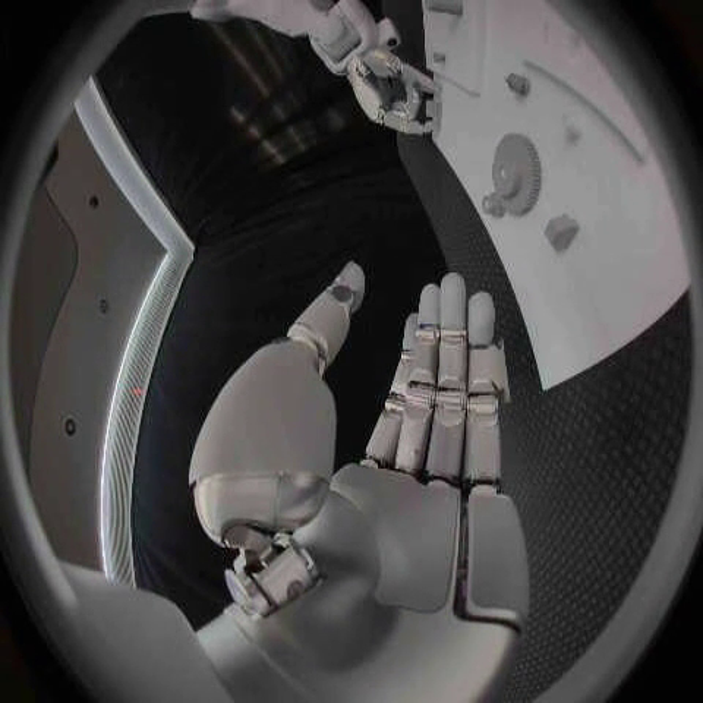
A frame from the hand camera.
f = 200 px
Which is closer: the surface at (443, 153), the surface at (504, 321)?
The surface at (504, 321).
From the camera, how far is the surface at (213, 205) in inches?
50.7 inches.
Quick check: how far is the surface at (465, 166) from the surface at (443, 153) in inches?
3.5 inches.
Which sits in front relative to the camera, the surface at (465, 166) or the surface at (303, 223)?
The surface at (465, 166).
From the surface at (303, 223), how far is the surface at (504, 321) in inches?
50.9 inches.
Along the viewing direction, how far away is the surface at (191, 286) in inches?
53.3 inches.
